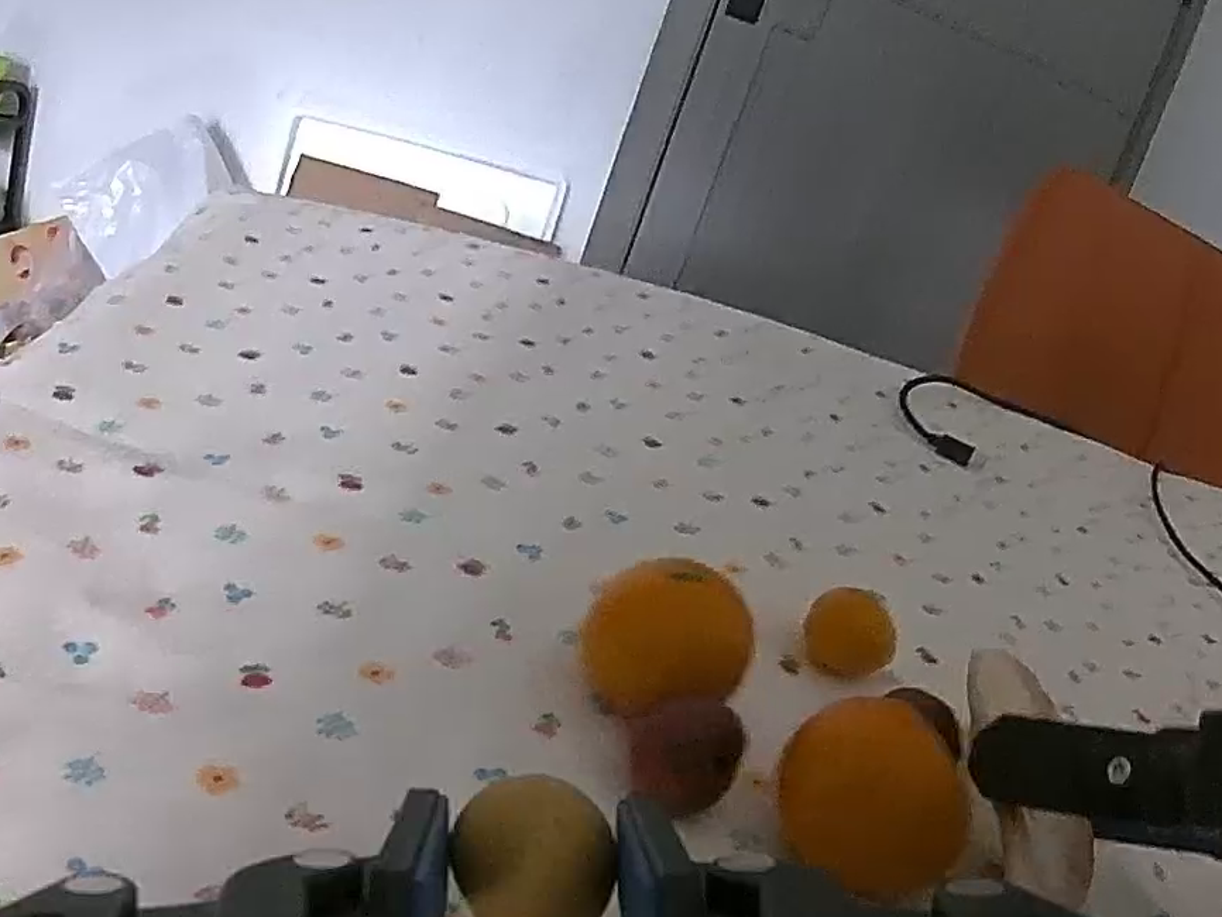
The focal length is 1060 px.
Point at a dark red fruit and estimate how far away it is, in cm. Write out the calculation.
Position in the image: (687, 749)
Endpoints: (627, 770), (745, 747)
Size in pixels = sqrt((745 - 627)^2 + (770 - 747)^2) = 120 px
True size ≈ 2.5 cm
Distance = focal length * true size / size in pixels = 1060 * 2.5 / 120 = 22.1 cm
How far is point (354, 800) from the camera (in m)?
0.195
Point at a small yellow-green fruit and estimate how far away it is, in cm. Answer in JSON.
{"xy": [535, 864], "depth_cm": 13.1}
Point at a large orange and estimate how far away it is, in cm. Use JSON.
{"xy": [875, 799], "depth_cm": 19.5}
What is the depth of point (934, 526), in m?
0.389
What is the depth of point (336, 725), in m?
0.210
